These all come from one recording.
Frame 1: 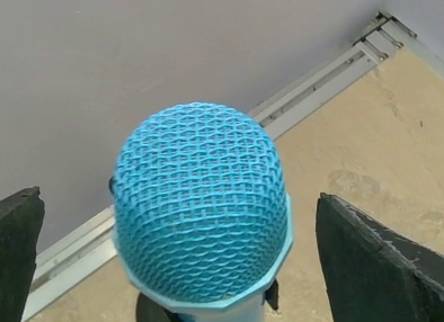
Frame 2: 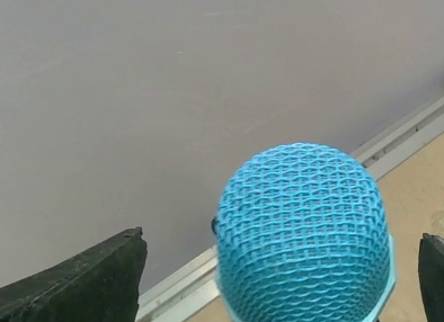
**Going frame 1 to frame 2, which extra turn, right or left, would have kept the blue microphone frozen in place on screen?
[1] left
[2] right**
[2] right

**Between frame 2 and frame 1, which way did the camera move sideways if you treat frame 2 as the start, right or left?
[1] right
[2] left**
[1] right

